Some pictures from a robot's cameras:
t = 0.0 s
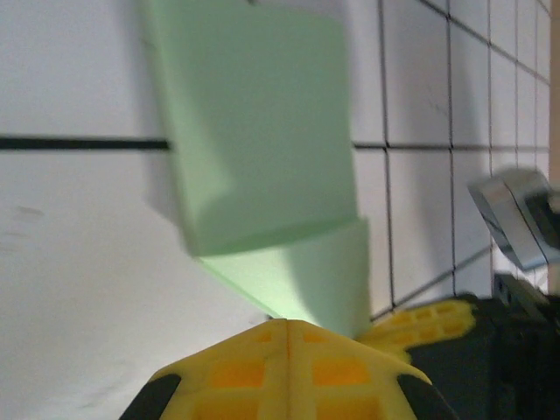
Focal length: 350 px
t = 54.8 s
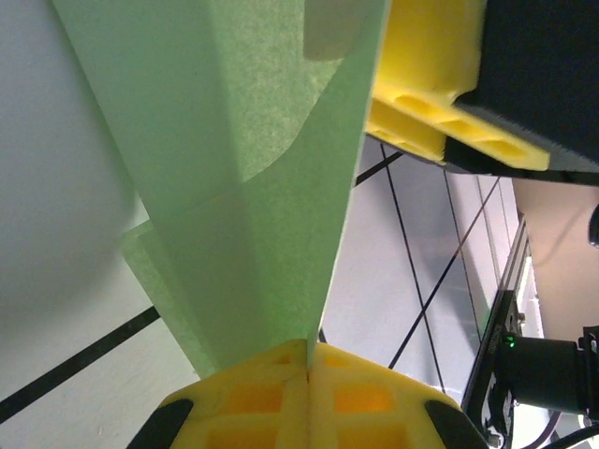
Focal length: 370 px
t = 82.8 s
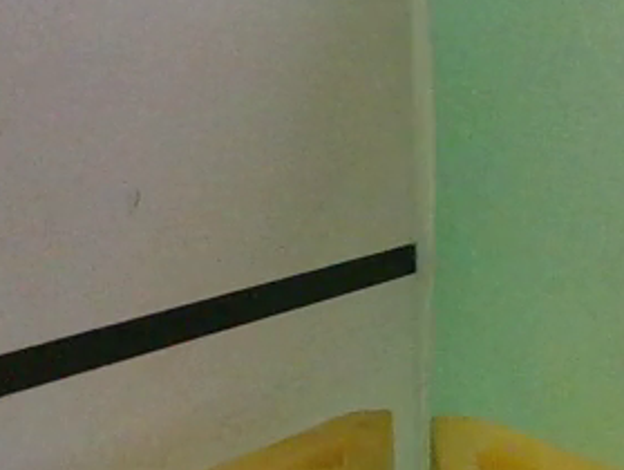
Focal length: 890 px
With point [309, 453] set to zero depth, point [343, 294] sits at 2.0 centimetres.
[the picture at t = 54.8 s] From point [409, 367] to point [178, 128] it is 19.0 centimetres.
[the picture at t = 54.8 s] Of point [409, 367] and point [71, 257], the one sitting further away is point [409, 367].
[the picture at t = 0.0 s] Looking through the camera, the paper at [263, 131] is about 14.2 centimetres away.
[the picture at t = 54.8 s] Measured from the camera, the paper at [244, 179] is 9.9 centimetres away.
